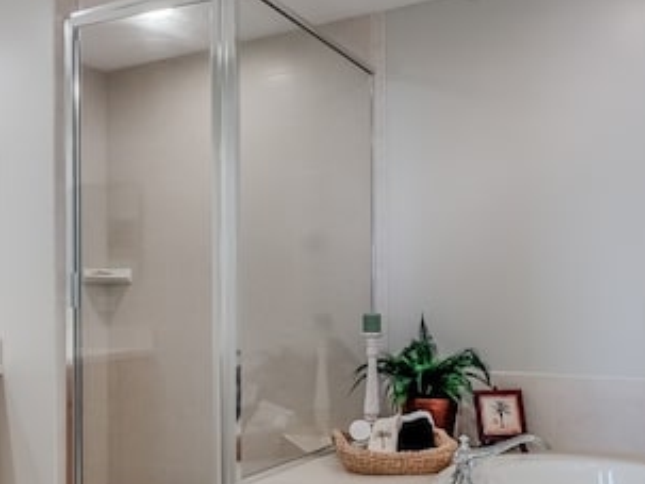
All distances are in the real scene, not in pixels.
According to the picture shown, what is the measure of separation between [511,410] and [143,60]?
1970 mm

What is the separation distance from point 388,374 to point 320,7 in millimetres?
1633

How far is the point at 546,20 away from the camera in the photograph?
2723 millimetres

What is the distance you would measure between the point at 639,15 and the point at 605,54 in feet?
0.55

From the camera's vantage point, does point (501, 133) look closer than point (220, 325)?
No

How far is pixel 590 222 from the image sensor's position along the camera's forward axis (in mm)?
2578

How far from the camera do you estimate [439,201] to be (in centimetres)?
287

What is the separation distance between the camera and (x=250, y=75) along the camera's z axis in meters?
2.36

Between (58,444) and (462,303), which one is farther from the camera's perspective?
(462,303)

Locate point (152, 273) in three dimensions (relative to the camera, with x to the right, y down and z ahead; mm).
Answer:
(-682, 135, 2595)

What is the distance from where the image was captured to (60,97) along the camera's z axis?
96.1 inches

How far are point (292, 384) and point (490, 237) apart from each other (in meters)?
1.02

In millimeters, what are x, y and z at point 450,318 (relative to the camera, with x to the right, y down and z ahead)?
(543, 336, 2798)

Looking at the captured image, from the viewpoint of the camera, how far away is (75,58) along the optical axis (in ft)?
8.10

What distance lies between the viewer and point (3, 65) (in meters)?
2.53

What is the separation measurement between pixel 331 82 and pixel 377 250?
0.75 meters

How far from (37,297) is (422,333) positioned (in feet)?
5.04

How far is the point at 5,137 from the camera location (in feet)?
8.16

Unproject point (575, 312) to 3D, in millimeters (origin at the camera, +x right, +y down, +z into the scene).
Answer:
(981, 282, 2562)

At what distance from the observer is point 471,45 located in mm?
2862
